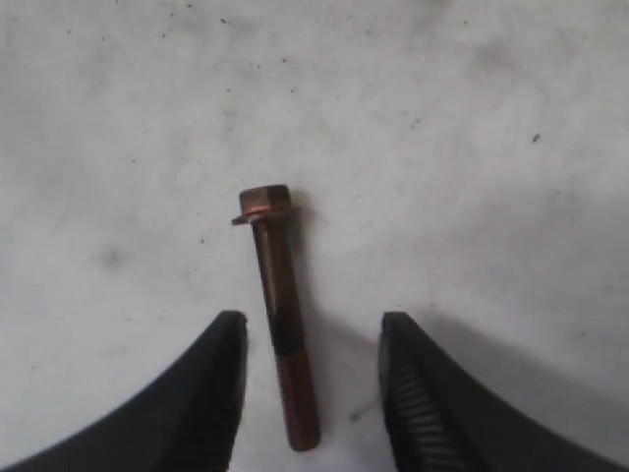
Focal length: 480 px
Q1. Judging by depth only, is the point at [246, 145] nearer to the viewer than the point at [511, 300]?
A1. No

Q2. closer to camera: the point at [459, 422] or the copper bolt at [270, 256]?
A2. point at [459, 422]

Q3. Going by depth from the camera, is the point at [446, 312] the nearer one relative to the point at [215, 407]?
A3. No

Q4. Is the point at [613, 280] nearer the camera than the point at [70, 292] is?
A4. Yes

